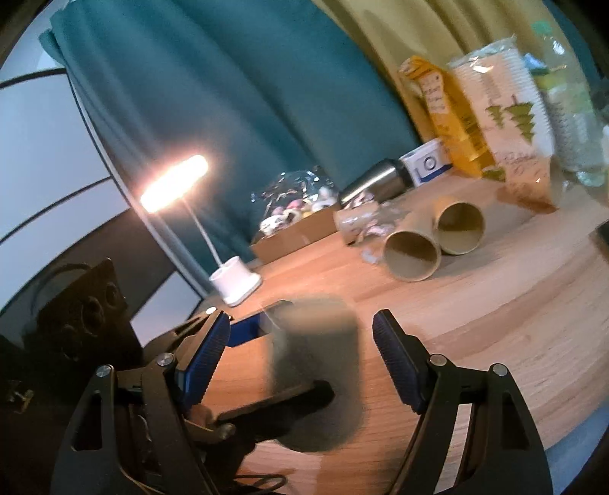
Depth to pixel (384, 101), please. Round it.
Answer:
17 inches from the camera.
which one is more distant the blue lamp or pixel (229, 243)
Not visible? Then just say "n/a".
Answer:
n/a
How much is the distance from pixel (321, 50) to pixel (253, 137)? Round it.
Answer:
Somewhere around 11 inches.
